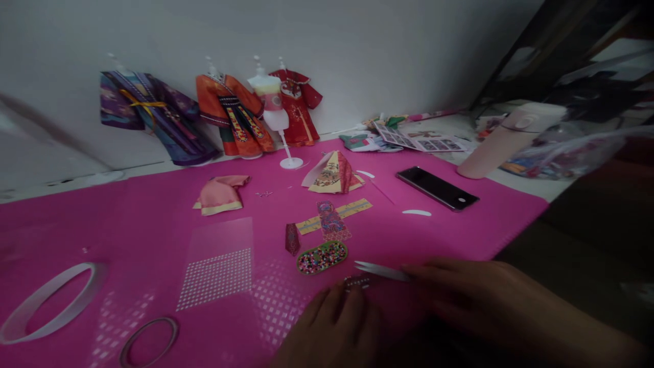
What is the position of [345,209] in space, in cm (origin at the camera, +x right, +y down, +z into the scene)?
(2.5, 6.0, 31.2)

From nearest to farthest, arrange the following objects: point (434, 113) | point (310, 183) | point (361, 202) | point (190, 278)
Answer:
point (190, 278) < point (361, 202) < point (310, 183) < point (434, 113)

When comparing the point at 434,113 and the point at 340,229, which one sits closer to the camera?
the point at 340,229

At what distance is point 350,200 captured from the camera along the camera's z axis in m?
0.333

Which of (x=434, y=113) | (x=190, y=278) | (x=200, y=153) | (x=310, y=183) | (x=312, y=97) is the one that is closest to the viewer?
(x=190, y=278)

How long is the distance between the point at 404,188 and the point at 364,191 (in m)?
0.095

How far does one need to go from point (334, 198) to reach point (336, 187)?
3.4cm

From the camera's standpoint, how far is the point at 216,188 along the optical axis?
0.322 metres

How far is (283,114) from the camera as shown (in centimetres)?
31.1

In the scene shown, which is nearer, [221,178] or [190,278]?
[190,278]

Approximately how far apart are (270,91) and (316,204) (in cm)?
27.8

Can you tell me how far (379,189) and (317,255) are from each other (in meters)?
0.220

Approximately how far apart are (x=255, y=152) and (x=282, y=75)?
25.3cm

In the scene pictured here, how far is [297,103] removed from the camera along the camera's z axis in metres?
0.435

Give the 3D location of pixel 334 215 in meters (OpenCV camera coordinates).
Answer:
(0.003, 0.072, 0.301)

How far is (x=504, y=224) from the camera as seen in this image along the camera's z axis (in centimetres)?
29.3

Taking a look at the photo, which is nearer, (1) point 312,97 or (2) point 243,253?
(2) point 243,253

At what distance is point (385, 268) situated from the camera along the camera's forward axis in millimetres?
198

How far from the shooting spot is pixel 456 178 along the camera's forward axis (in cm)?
39.5

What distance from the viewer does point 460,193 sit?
0.350m

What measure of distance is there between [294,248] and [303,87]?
0.521m

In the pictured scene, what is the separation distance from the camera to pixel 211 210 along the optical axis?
0.292 metres

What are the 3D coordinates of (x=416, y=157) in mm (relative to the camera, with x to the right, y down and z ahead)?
(255, -117, 486)
